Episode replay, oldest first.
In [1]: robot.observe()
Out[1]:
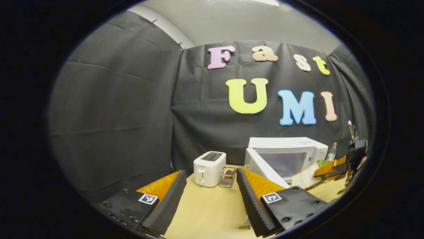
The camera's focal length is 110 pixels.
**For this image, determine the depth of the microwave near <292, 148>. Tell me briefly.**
It's roughly 397 mm from the lens.

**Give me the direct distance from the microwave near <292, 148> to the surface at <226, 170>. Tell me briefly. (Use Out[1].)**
About 382 mm, straight-line.

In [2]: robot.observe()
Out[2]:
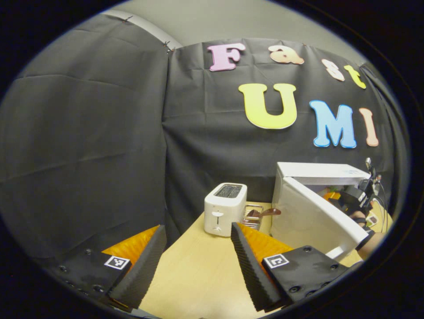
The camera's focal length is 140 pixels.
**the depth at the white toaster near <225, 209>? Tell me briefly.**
454 mm, roughly.

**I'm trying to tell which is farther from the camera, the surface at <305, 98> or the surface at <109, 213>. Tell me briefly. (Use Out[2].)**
The surface at <305, 98>, it's more distant.

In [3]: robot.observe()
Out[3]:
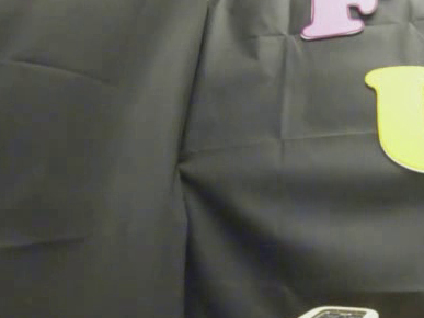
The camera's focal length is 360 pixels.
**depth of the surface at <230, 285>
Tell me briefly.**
Roughly 840 mm from the viewpoint.

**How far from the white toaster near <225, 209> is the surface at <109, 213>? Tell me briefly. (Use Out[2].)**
About 525 mm.

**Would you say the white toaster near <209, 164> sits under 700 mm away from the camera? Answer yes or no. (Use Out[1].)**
Yes.

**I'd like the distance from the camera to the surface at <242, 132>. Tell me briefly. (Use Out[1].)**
Roughly 818 mm.

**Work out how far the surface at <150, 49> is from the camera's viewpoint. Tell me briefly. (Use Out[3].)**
I'd say 940 mm.

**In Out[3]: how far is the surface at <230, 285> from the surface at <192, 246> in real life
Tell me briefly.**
Approximately 152 mm.

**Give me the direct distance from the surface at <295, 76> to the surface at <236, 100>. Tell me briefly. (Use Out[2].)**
Looks like 473 mm.

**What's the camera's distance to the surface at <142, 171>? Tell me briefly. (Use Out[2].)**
Somewhere near 675 mm.

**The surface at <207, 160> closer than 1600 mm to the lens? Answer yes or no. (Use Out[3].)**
Yes.

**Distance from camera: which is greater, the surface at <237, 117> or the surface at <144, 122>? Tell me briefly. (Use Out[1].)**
It would be the surface at <237, 117>.

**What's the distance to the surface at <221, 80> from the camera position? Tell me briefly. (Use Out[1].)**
About 907 mm.

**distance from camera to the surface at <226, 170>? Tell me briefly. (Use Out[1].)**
Around 560 mm.

